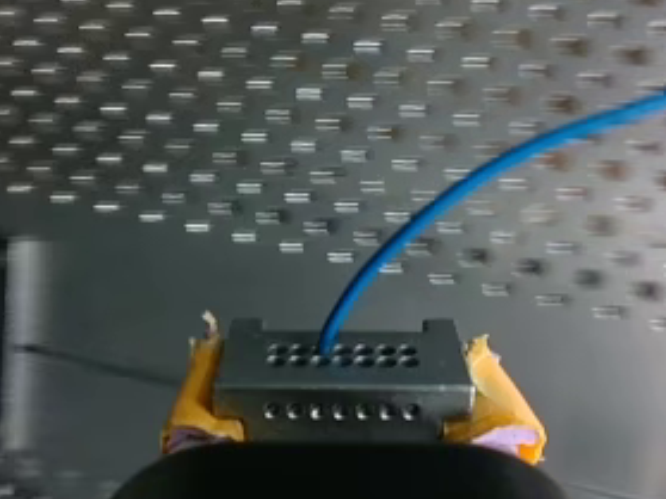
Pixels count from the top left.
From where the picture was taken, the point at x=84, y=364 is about 31.1 cm away.
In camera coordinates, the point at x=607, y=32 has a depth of 25.1 cm.
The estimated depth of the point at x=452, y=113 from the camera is 26.5 cm.
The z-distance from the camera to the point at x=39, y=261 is 30.9 cm.
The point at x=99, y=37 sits 28.9 cm from the camera.
